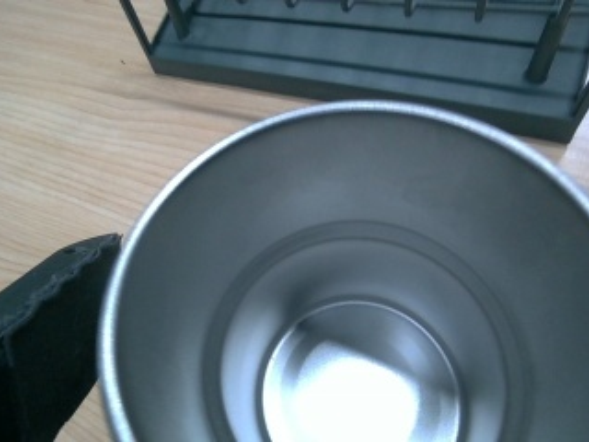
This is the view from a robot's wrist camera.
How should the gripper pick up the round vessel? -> Pinch its rim, keeping it upright
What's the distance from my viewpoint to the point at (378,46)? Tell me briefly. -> Roughly 19.7 centimetres.
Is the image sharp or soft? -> Slightly soft and grainy
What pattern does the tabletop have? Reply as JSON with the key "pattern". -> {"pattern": "wood grain"}
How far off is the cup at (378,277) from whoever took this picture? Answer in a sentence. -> The depth is 9.1 centimetres.
